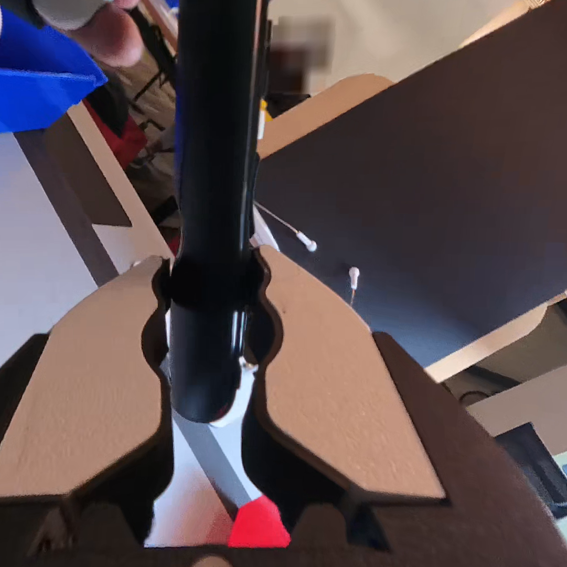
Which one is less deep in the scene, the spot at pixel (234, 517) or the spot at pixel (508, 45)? the spot at pixel (234, 517)
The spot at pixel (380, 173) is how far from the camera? 49.7 cm
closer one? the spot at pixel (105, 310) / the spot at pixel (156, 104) the spot at pixel (105, 310)
